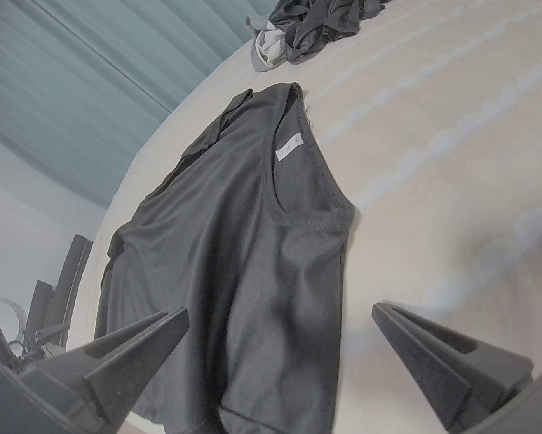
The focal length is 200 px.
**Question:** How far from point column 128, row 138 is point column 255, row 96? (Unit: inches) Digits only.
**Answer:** 73.1

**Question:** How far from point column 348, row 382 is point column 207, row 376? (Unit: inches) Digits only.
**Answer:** 4.0

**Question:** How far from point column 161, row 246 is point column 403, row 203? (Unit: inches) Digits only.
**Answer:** 11.6

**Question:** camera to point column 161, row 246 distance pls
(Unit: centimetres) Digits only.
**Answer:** 27.2

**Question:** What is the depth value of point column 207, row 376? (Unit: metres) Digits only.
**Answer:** 0.123

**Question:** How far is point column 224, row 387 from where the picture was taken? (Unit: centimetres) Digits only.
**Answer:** 11.8

